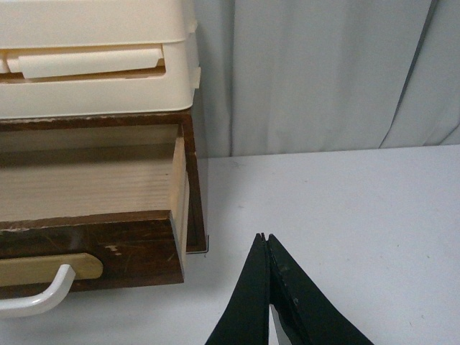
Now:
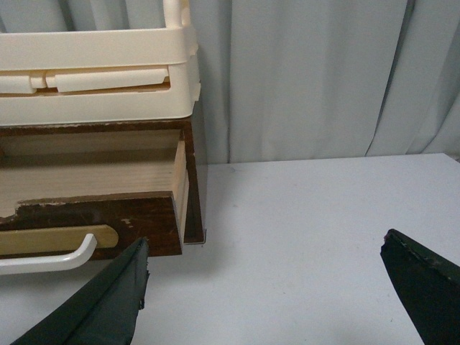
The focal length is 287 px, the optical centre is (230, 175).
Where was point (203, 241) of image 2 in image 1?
[206, 250]
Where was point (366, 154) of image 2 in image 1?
[380, 146]
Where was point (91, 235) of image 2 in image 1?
[67, 266]
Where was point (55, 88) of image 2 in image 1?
[20, 74]
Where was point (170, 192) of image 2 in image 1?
[168, 212]
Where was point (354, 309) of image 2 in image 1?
[384, 333]
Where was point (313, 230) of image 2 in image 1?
[328, 235]
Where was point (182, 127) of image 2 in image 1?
[180, 121]
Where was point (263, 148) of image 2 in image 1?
[269, 140]
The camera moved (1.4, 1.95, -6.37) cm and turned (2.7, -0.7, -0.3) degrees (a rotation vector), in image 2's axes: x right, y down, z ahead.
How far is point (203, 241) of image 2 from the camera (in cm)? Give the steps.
In image 1: (206, 250)
Lens distortion: small
Corrected for the turn = (206, 250) rotated by (-2.7, 0.7, 0.3) degrees = (209, 264)
Disparity in y = 264 - 241 = 23 px
Pixels from centre = 264 - 175 = 89 px
Depth = (focal length × move down - pixels from centre × move ahead) / disparity = (287 × 1.95 - 89 × (-6.37)) / 23 = (559.65 - (-566.93)) / 23 = 1126.58 / 23 = 49.0 cm
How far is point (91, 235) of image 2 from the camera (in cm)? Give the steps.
In image 1: (67, 266)
Lens distortion: small
Corrected for the turn = (67, 266) rotated by (-2.7, 0.7, 0.3) degrees = (69, 280)
Disparity in y = 280 - 235 = 45 px
Pixels from centre = 280 - 175 = 105 px
Depth = (focal length × move down - pixels from centre × move ahead) / disparity = (287 × 1.95 - 105 × (-6.37)) / 45 = (559.65 - (-668.85)) / 45 = 1228.5 / 45 = 27.3 cm
